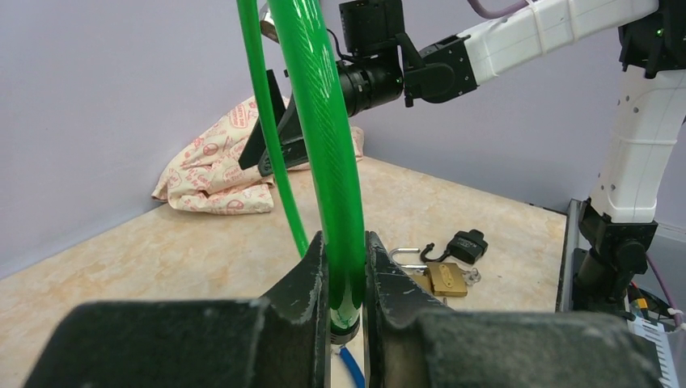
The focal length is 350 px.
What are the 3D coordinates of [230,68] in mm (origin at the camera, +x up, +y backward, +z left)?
(279, -772, 263)

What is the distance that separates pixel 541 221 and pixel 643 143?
1.090 ft

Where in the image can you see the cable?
(328, 145)

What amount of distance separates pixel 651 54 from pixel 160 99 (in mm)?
738

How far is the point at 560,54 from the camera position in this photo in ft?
2.310

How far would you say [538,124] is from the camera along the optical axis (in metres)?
0.776

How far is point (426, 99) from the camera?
393 mm

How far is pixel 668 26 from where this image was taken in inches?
13.23

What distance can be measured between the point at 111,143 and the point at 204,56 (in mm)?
249

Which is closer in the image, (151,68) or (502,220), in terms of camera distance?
(151,68)

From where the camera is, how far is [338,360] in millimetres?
424

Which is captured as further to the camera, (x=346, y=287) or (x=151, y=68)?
(x=151, y=68)

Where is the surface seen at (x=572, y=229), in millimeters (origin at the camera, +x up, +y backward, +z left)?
(-72, -694, -448)

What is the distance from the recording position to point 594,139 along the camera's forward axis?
28.83 inches

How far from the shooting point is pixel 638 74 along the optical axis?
0.387m

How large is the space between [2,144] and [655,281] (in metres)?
1.023

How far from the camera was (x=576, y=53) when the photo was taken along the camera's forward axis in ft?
2.263

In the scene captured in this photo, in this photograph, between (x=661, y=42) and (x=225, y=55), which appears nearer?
(x=661, y=42)
